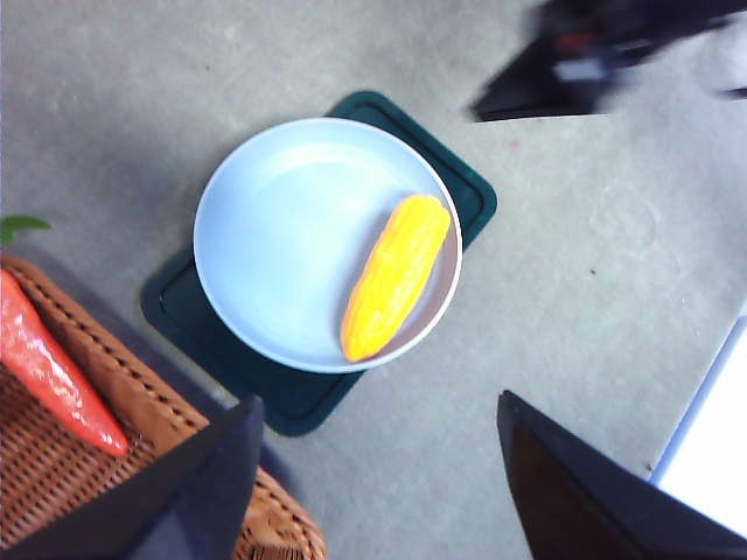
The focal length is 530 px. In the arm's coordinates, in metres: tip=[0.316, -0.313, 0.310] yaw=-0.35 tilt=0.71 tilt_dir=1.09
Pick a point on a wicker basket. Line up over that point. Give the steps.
Wicker basket: pixel (69, 490)
Where the gripper would land: (340, 452)
Offset right in the image ≈ -0.177 m
Offset up in the image ≈ -0.024 m
Image right, in the arm's axes = (cos(yaw), sin(yaw)) = (cos(-0.35), sin(-0.35)) = (0.939, -0.343)
Image up, in the arm's axes = (-sin(yaw), cos(yaw)) = (0.343, 0.939)
Move = offset right × image right + offset up × image up = -0.177 × (0.939, -0.343) + (-0.024) × (0.343, 0.939) = (-0.174, 0.038) m
Goal = tip + move = (0.316, -0.313) + (-0.174, 0.038) = (0.142, -0.275) m
Distance to move = √((-0.174)² + 0.038²) = 0.178 m
Lined up before moving (within 0.02 m)? 0.178 ≥ 0.02, so no
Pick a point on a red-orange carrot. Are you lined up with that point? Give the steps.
Red-orange carrot: pixel (53, 373)
Where the gripper would land: (340, 452)
Offset right in the image ≈ -0.180 m
Offset up in the image ≈ 0.044 m
Image right, in the arm's axes = (cos(yaw), sin(yaw)) = (cos(-0.35), sin(-0.35)) = (0.939, -0.343)
Image up, in the arm's axes = (-sin(yaw), cos(yaw)) = (0.343, 0.939)
Move = offset right × image right + offset up × image up = -0.180 × (0.939, -0.343) + 0.044 × (0.343, 0.939) = (-0.154, 0.103) m
Goal = tip + move = (0.316, -0.313) + (-0.154, 0.103) = (0.162, -0.210) m
Distance to move = √((-0.154)² + 0.103²) = 0.185 m
Lined up (within 0.02 m)? 0.185 ≥ 0.02, so no
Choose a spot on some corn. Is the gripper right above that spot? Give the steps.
Corn: pixel (397, 273)
Where the gripper would land: (340, 452)
Offset right in the image ≈ 0.038 m
Offset up in the image ≈ 0.124 m
Image right, in the arm's axes = (cos(yaw), sin(yaw)) = (cos(-0.35), sin(-0.35)) = (0.939, -0.343)
Image up, in the arm's axes = (-sin(yaw), cos(yaw)) = (0.343, 0.939)
Move = offset right × image right + offset up × image up = 0.038 × (0.939, -0.343) + 0.124 × (0.343, 0.939) = (0.078, 0.103) m
Goal = tip + move = (0.316, -0.313) + (0.078, 0.103) = (0.394, -0.210) m
Distance to move = √(0.078² + 0.103²) = 0.129 m
Lined up (within 0.02 m)? 0.129 ≥ 0.02, so no
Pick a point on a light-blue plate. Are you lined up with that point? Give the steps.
Light-blue plate: pixel (280, 233)
Where the gripper would land: (340, 452)
Offset right in the image ≈ -0.052 m
Offset up in the image ≈ 0.167 m
Image right, in the arm's axes = (cos(yaw), sin(yaw)) = (cos(-0.35), sin(-0.35)) = (0.939, -0.343)
Image up, in the arm's axes = (-sin(yaw), cos(yaw)) = (0.343, 0.939)
Move = offset right × image right + offset up × image up = -0.052 × (0.939, -0.343) + 0.167 × (0.343, 0.939) = (0.008, 0.175) m
Goal = tip + move = (0.316, -0.313) + (0.008, 0.175) = (0.324, -0.138) m
Distance to move = √(0.008² + 0.175²) = 0.175 m
Lined up (within 0.02 m)? 0.175 ≥ 0.02, so no
